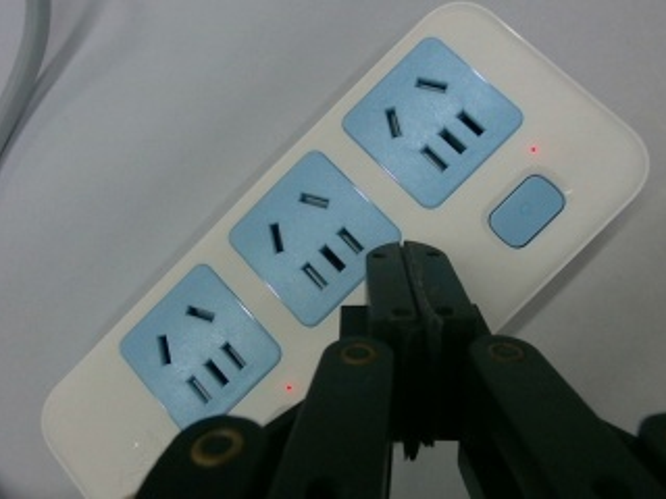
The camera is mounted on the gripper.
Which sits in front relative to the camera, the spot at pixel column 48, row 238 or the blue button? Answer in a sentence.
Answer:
Looking at the spot at pixel column 48, row 238 and the blue button, the camera sits closer to the blue button.
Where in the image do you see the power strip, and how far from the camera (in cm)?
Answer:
column 342, row 250, 11.5 centimeters
